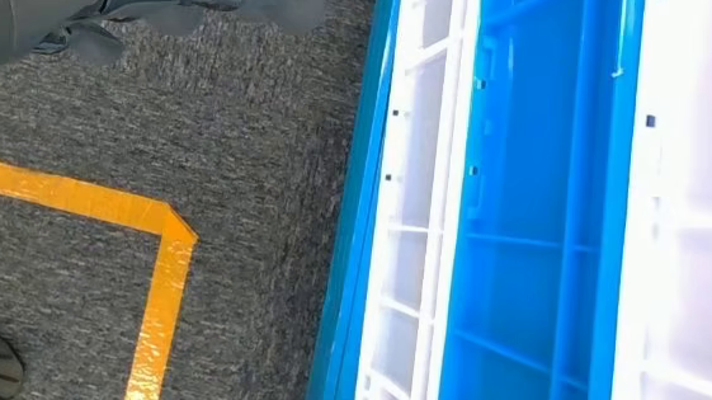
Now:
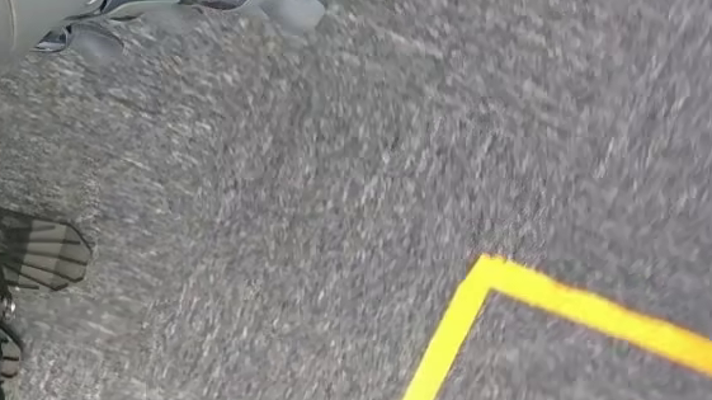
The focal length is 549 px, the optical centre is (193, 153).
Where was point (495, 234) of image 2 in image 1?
hidden
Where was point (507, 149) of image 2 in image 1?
hidden
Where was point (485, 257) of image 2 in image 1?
hidden
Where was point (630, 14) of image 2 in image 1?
hidden
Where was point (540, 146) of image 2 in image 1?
hidden
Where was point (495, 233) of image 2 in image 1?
hidden
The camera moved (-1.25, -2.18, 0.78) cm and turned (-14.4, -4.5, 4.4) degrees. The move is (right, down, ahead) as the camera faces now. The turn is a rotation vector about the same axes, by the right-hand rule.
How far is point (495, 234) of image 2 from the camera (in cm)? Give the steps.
Match in image 1: hidden, so can't triangulate
Depth ≈ 49.9 cm
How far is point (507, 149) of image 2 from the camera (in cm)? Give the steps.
Match in image 1: hidden, so can't triangulate
Depth ≈ 49.2 cm
